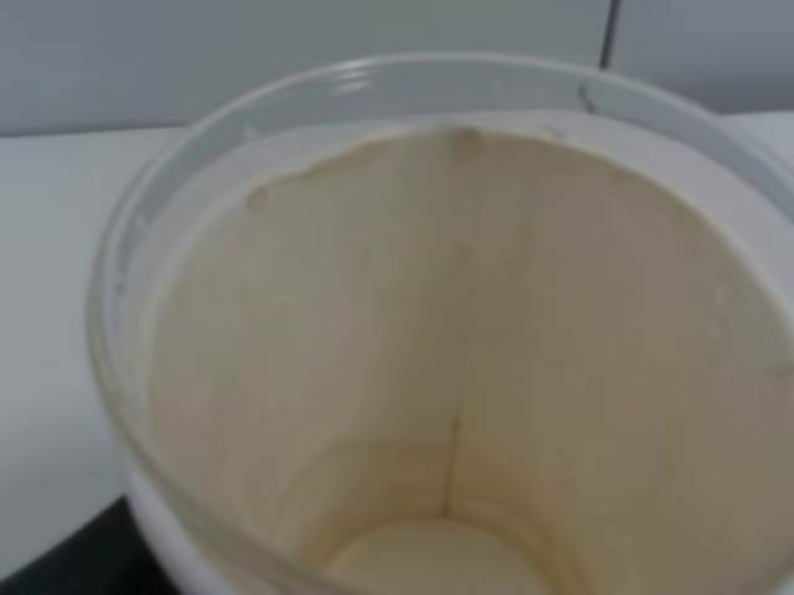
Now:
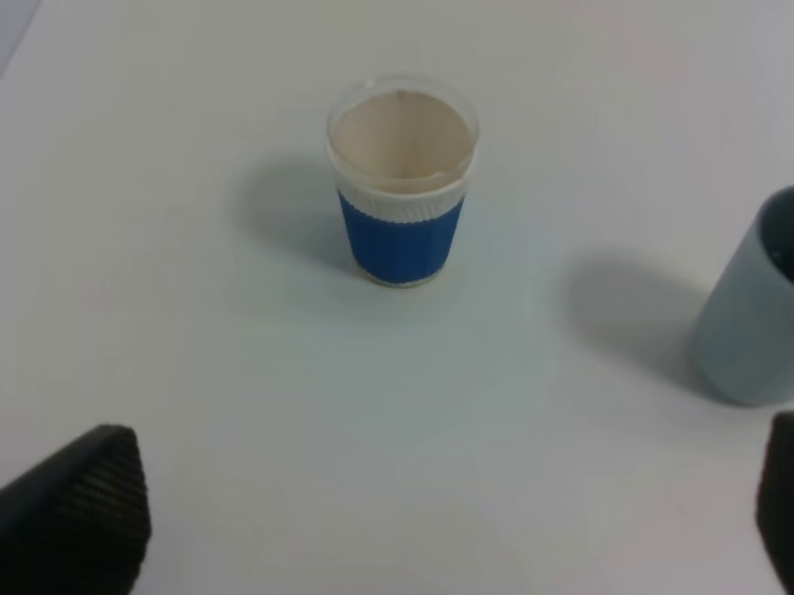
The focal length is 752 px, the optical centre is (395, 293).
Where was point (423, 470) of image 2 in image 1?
out of view
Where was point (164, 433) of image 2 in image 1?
out of view
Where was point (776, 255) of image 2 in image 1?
out of view
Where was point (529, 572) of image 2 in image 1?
out of view
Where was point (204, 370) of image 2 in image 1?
out of view
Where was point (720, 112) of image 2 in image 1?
out of view
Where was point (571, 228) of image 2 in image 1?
out of view
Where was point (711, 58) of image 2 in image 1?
out of view
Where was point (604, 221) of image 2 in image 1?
out of view
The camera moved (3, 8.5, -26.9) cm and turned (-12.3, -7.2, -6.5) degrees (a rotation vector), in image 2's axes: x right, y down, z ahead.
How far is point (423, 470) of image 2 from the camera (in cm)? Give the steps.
Same point in image 1: out of view, so can't triangulate
Depth by eye ≈ 35.7 cm
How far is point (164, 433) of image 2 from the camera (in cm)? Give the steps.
Same point in image 1: out of view, so can't triangulate
Depth by eye ≈ 36.7 cm
